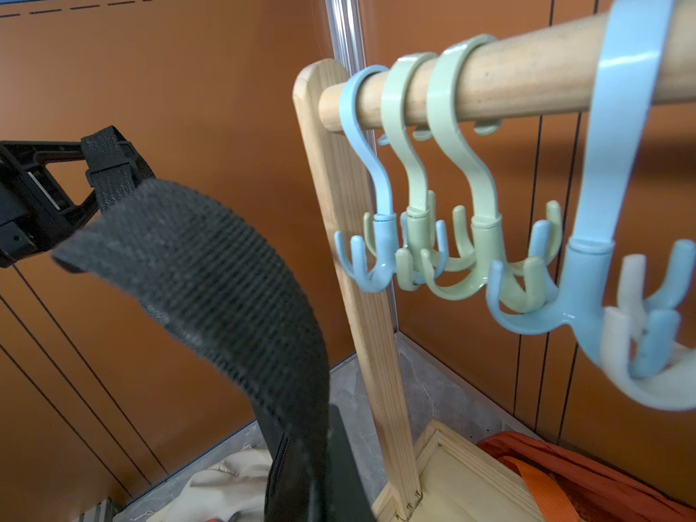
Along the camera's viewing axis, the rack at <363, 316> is 285 millimetres out.
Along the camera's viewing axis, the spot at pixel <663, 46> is 92 millimetres out.
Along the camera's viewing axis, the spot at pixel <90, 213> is 200 millimetres out.
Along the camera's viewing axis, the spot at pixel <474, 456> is 484 millimetres out.
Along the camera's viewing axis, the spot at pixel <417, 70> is 143 millimetres out.
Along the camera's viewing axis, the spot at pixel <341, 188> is 230 millimetres out.
